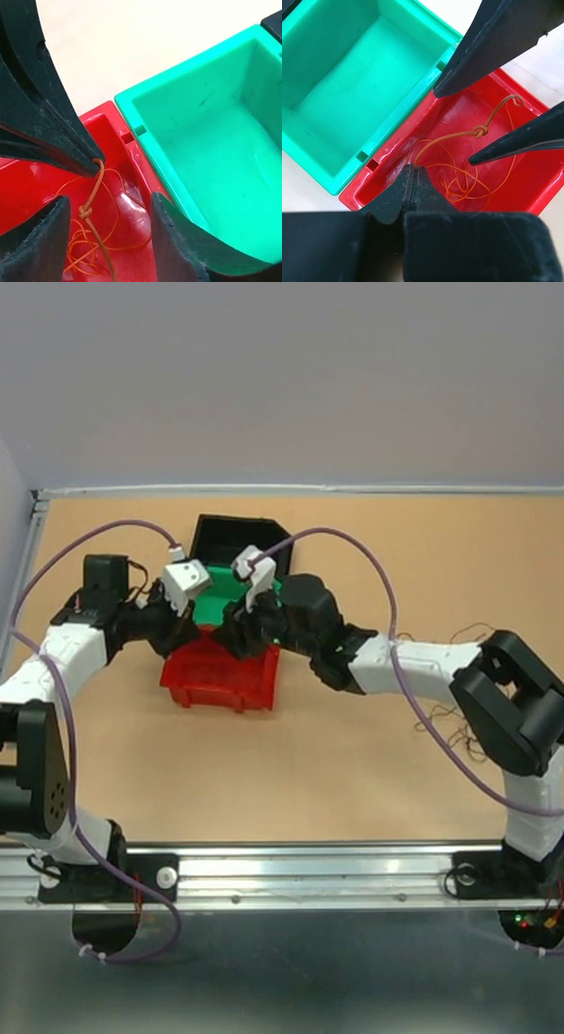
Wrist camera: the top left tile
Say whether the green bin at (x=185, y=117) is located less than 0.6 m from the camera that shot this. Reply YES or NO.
YES
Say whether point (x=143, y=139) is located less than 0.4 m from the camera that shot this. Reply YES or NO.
YES
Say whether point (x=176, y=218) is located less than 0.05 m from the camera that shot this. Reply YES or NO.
NO
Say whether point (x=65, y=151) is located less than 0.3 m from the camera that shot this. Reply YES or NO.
YES
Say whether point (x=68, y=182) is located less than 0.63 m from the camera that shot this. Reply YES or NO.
YES
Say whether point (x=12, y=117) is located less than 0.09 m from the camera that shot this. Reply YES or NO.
NO
